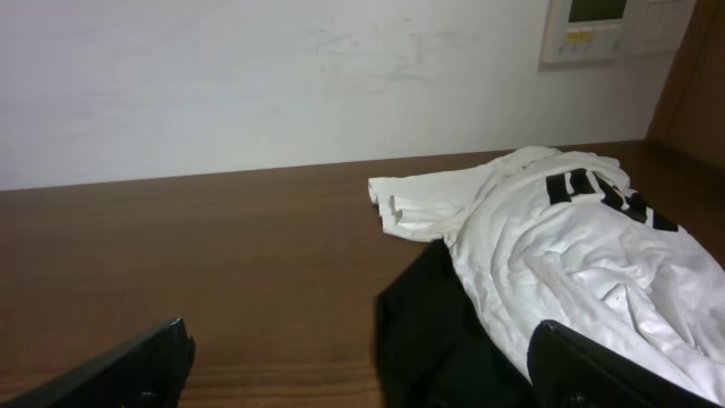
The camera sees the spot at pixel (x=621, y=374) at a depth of 6.4 cm.
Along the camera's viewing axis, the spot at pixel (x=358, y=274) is 37.2 cm out.
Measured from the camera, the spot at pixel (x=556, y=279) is 29.6 cm away.
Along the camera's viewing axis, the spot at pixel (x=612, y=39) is 54.9 cm out.
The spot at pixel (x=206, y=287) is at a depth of 36.9 cm.
